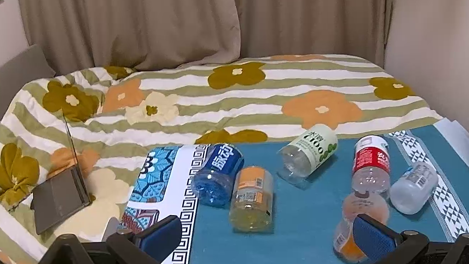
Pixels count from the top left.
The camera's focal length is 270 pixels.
**If the picture were rotated 90 degrees to the left, would the grey-white cup @ (414, 188) sit above or below the grey laptop?**
Above.

**Using a heat-style depth colormap where near is light and far is dark, would the grey laptop or the yellow-orange cup @ (252, 200) be the darker patch? Answer the yellow-orange cup @ (252, 200) or the grey laptop.**
The grey laptop.

**If the arm is centered on the grey laptop and needs to be centered on the blue cup @ (219, 175), does it move left or right in the camera view?**
Right.

**Of the two upright gridlines in a rule-of-thirds overlay, which one, right or left, is closer to the grey-white cup @ (414, 188)?**
Right.

**If the blue cup @ (219, 175) were pushed sideways until it fit snugly against the green-label cup @ (308, 152), which way would it travel in the photo, left or right?**
Right.

**Suppose the right side of the image were blacked out. Would the green-label cup @ (308, 152) be hidden?**
Yes.

